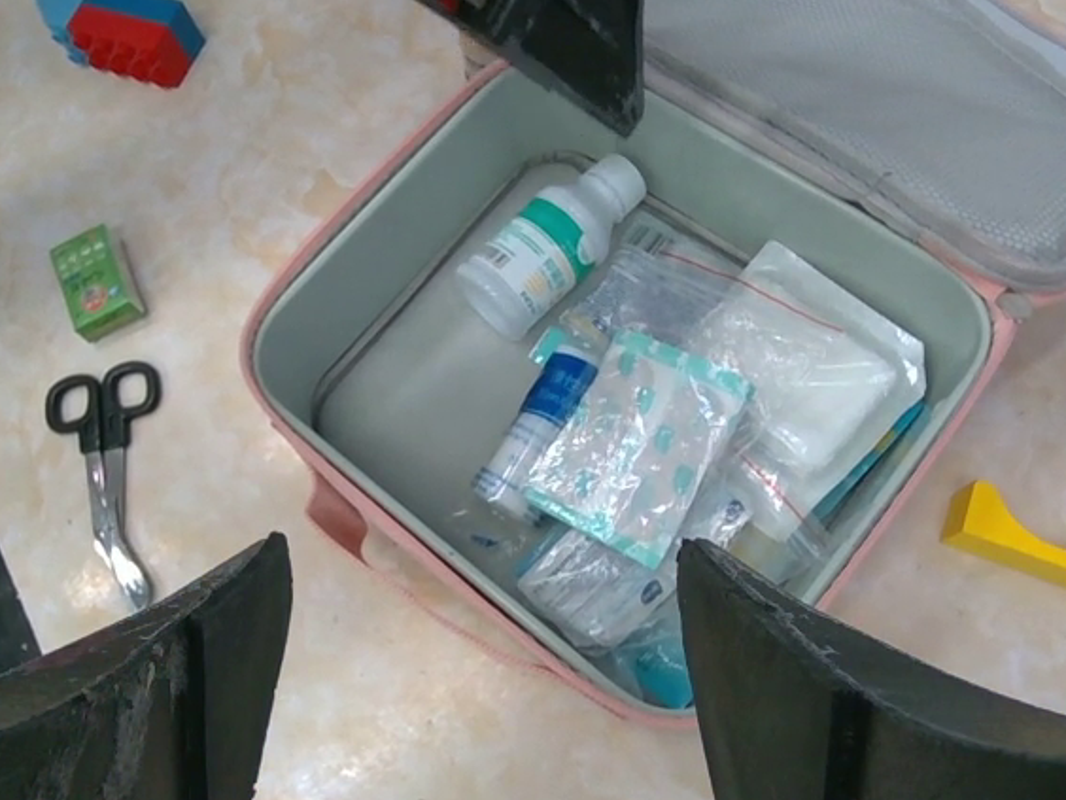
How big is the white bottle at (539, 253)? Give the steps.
Physical size ~ 10.4 cm
Edges: (478, 314), (631, 165)
Size in the image = sqrt((631 - 478)**2 + (314 - 165)**2) = 214 px
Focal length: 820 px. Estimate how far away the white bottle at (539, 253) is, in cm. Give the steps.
Distance from the camera = focal length * physical size / size in the image = 820 * 10.4 / 214 = 39.9 cm
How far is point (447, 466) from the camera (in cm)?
39.7
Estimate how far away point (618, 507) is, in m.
0.343
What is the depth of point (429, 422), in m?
0.405
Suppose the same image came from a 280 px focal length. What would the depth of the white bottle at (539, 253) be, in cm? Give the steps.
Distance from the camera = focal length * physical size / size in the image = 280 * 10.4 / 214 = 13.6 cm
